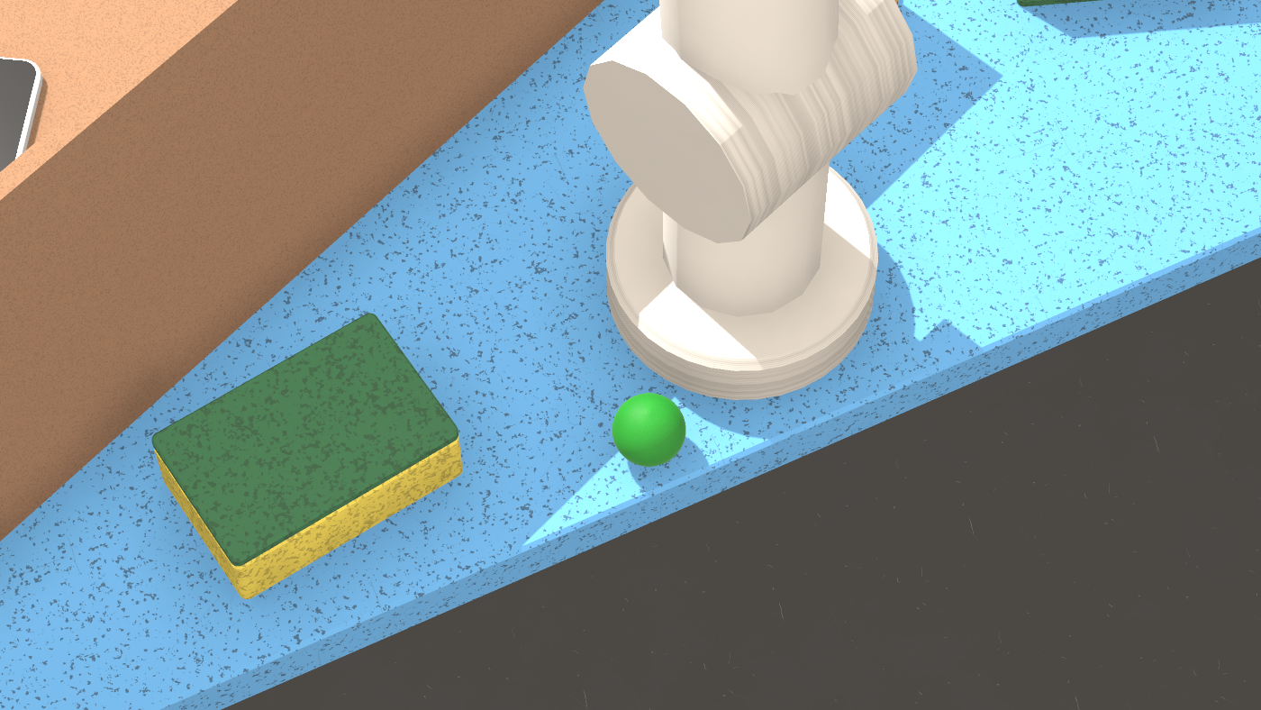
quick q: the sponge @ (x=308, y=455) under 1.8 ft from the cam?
Nope.
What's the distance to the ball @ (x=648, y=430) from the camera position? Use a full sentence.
The ball @ (x=648, y=430) is at a depth of 4.4 ft.
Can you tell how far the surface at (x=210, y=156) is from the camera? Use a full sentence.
The surface at (x=210, y=156) sits 4.3 ft from the camera.
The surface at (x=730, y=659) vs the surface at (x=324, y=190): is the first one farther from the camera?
Yep.
